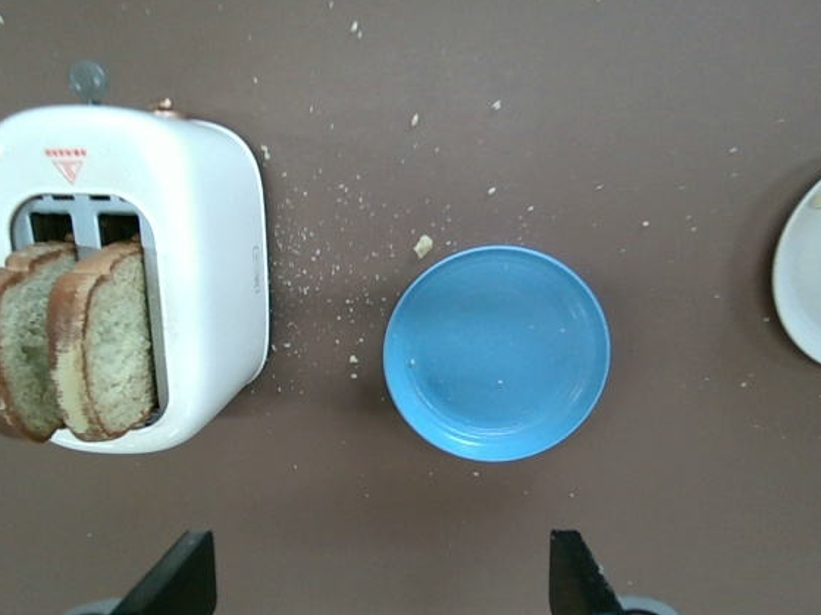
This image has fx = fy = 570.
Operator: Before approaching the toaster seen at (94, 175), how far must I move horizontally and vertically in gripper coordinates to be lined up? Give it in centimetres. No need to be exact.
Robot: To center the toaster seen at (94, 175) on the tool axis, the gripper moves 18 cm left and 14 cm up.
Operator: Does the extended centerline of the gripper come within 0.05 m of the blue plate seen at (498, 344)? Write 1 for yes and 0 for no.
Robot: 0
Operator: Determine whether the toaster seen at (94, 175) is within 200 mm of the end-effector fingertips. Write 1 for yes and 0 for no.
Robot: 0
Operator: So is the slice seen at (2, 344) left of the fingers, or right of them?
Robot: To bring the tool in line with the slice seen at (2, 344), nudge it left.
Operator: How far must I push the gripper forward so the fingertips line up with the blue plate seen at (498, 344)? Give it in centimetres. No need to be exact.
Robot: Along the tool axis, the blue plate seen at (498, 344) sits beyond the tool tip by 35 cm.
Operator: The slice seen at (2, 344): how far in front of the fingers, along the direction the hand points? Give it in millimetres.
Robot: Ignoring sideways offset, the slice seen at (2, 344) is ahead of the fingertips along the approach axis by 132 mm.
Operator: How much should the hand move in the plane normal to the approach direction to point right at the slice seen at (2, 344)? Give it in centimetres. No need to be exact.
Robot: The in-plane displacement from the gripper axis to the slice seen at (2, 344) amounts to 21 cm left and 4 cm up.
